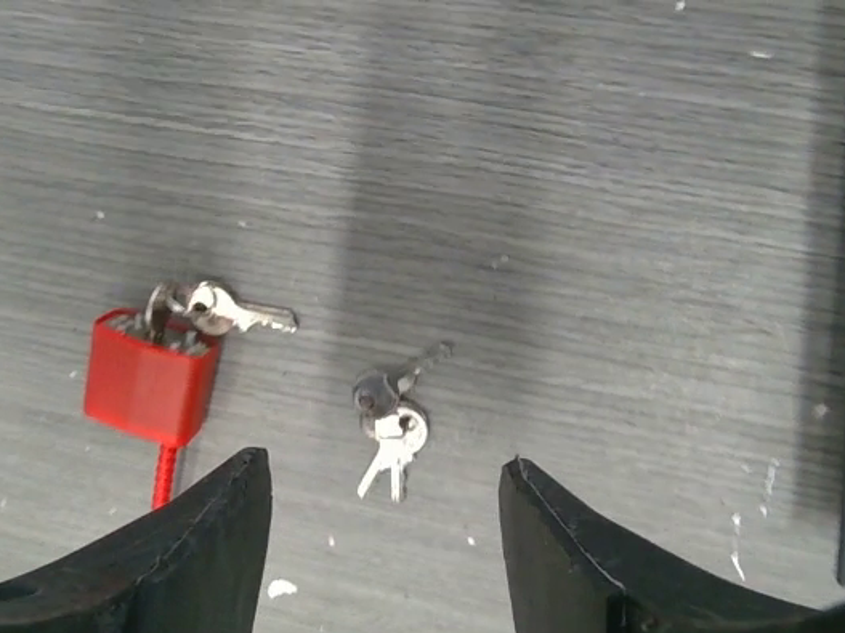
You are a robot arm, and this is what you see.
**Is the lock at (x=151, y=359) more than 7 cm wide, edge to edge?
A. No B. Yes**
A

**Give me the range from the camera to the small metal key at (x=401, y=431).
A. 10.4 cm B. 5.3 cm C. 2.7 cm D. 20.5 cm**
D

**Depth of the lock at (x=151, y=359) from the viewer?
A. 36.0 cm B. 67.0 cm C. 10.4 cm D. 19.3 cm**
D

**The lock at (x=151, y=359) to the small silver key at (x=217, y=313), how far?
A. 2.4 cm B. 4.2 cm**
A

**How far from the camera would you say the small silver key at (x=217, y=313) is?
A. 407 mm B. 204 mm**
B

